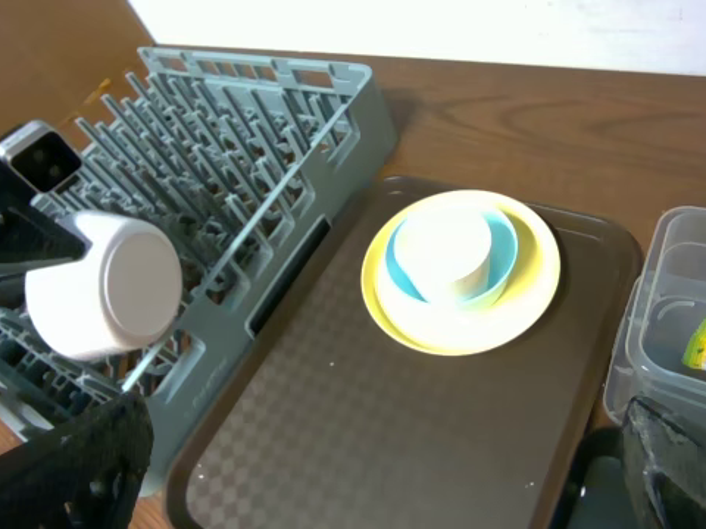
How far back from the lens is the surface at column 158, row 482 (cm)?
42.5 centimeters
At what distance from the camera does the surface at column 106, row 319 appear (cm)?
32.8 centimeters
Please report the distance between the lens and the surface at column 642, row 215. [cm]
43.3 centimeters
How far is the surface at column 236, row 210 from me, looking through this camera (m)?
0.570 meters
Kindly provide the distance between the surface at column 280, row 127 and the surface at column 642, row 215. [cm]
46.3 centimeters
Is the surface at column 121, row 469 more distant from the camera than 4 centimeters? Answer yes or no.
yes
